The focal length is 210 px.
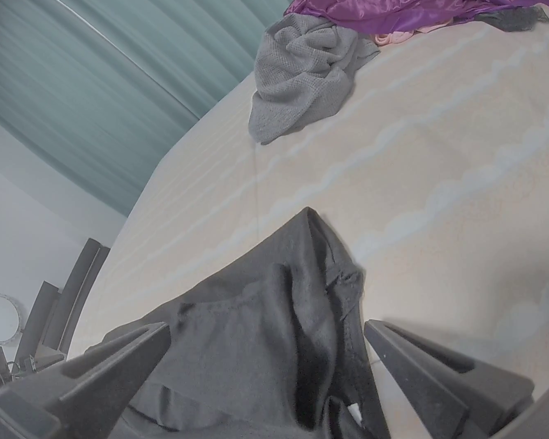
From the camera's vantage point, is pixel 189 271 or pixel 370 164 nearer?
pixel 370 164

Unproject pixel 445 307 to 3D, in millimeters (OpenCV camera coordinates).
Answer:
(81, 41, 80)

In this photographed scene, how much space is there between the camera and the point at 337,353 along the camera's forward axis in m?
0.097

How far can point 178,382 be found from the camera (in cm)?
14.2

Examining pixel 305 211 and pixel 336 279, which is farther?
pixel 305 211

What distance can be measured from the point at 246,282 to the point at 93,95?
6.717ft

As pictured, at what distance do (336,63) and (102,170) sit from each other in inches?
94.64

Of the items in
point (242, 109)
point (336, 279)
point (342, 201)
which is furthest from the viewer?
point (242, 109)

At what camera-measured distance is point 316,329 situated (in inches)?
4.32

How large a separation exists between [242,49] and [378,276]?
1.523 m

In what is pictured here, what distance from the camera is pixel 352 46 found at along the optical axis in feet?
0.798

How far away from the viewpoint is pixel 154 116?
142.5 centimetres

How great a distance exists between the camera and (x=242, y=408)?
0.326 feet

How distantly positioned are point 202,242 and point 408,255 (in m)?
0.231

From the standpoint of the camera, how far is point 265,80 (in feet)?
0.837

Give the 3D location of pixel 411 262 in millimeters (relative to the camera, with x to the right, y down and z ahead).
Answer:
(73, 23, 103)

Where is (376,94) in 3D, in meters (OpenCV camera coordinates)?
(0.112, -0.135, 0.200)

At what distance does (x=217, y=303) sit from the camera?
0.558 feet

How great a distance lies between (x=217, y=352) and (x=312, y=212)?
126 mm

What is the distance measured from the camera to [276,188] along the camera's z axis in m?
0.222

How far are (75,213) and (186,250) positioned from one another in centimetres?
245.5

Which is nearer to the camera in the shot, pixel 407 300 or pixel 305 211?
pixel 407 300

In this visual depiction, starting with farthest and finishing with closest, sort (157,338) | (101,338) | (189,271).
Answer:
(101,338)
(189,271)
(157,338)
